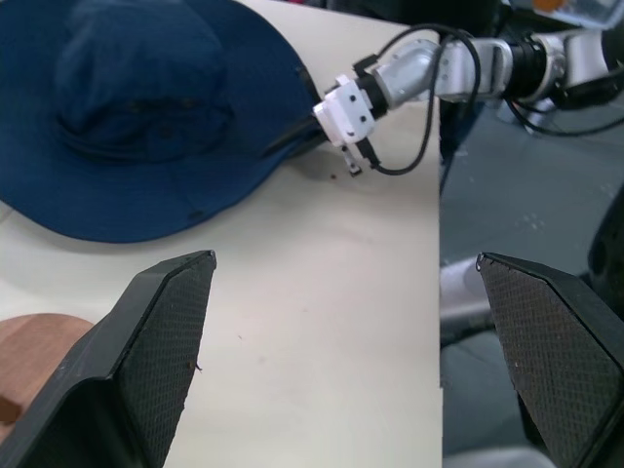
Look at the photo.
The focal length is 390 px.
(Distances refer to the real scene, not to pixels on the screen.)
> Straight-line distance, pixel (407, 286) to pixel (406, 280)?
Approximately 6 mm
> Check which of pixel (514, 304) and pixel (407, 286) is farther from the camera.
Pixel (407, 286)
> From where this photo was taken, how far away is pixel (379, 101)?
Approximately 357 mm
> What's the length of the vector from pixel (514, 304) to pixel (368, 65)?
Approximately 343 mm
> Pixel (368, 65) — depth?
Approximately 374 mm
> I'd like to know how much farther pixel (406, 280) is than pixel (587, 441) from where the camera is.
Approximately 272 mm
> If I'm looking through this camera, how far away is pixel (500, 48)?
Approximately 357 mm
